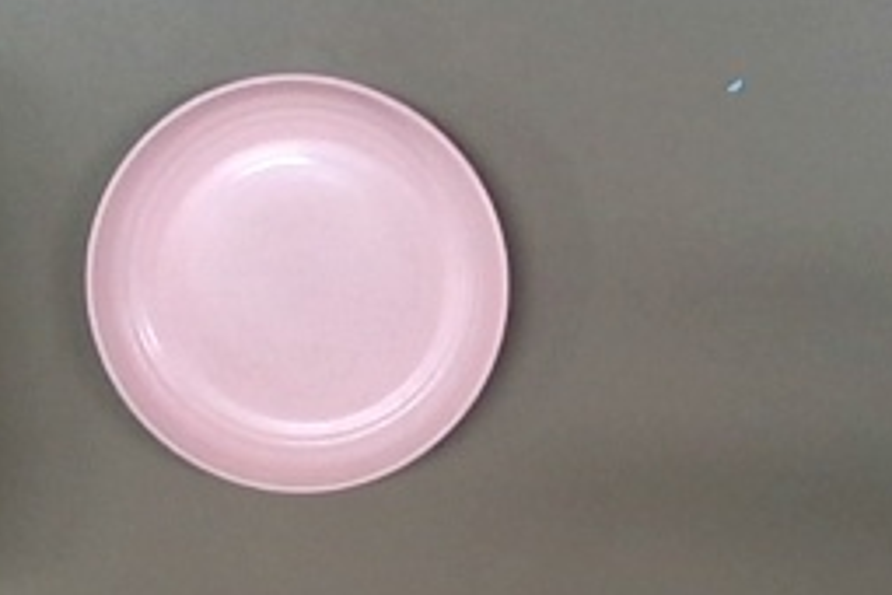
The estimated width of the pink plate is 20.1 centimetres.
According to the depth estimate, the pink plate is 65.8 centimetres from the camera.
